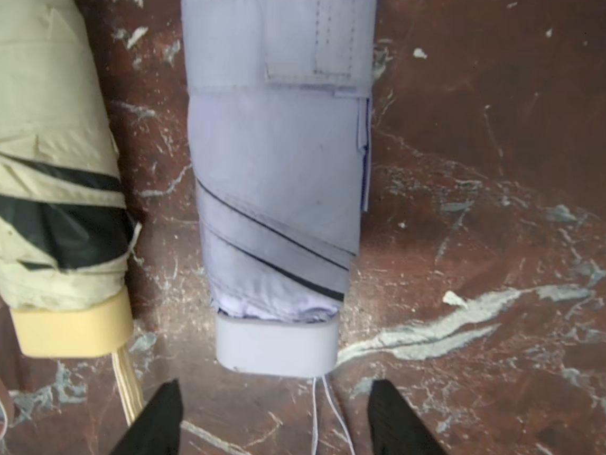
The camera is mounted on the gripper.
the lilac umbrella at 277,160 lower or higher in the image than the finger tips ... higher
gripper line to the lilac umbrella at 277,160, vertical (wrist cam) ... up 41 mm
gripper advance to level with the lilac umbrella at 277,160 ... 58 mm
